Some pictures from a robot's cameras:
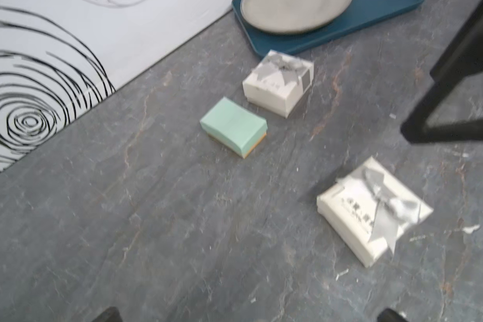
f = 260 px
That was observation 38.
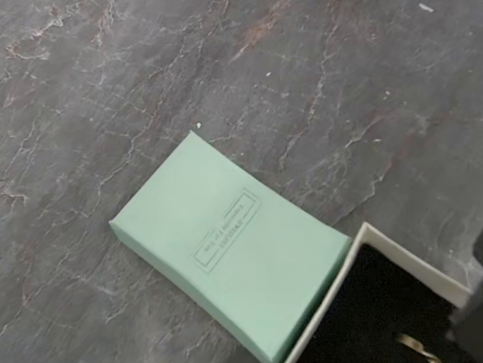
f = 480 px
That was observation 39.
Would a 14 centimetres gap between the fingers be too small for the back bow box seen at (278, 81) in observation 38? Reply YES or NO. NO
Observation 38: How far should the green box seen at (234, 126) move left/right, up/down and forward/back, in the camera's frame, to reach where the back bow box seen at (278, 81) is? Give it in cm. right 6.0 / up 6.0 / forward 1.4
